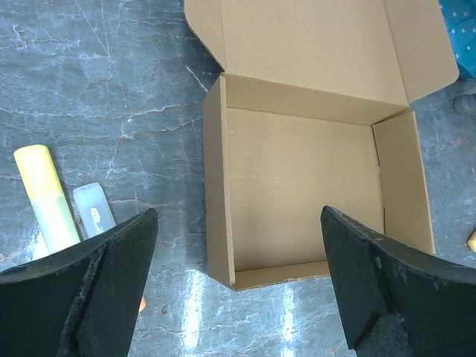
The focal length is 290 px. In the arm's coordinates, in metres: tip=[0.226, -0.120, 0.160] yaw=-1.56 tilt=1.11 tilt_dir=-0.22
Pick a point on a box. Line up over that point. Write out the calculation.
Box: at (301, 193)
Spot straight below the gripper: (174, 224)
Error right in the image ~ 0.148 m
Error up in the image ~ 0.038 m
Image right, in the arm's axes = (cos(yaw), sin(yaw)) = (cos(-1.56), sin(-1.56)) = (0.011, -1.000)
Image up, in the arm's axes = (-sin(yaw), cos(yaw)) = (1.000, 0.011)
Move = error right * image right + error up * image up = 0.148 * (0.011, -1.000) + 0.038 * (1.000, 0.011) = (0.040, -0.148) m
Goal = tip + move = (0.226, -0.120) + (0.040, -0.148) = (0.266, -0.268) m
Length of the move = sqrt(0.040**2 + (-0.148)**2) = 0.153 m
Lined up before moving (within 0.02 m)? 0.153 >= 0.02, so no
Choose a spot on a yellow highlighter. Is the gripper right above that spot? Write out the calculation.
Yellow highlighter: at (46, 197)
Spot straight below the gripper: (174, 224)
Error right in the image ~ -0.108 m
Error up in the image ~ 0.020 m
Image right, in the arm's axes = (cos(yaw), sin(yaw)) = (cos(-1.56), sin(-1.56)) = (0.011, -1.000)
Image up, in the arm's axes = (-sin(yaw), cos(yaw)) = (1.000, 0.011)
Move = error right * image right + error up * image up = -0.108 * (0.011, -1.000) + 0.020 * (1.000, 0.011) = (0.019, 0.108) m
Goal = tip + move = (0.226, -0.120) + (0.019, 0.108) = (0.245, -0.012) m
Length of the move = sqrt(0.019**2 + 0.108**2) = 0.110 m
Lined up (within 0.02 m)? 0.110 >= 0.02, so no
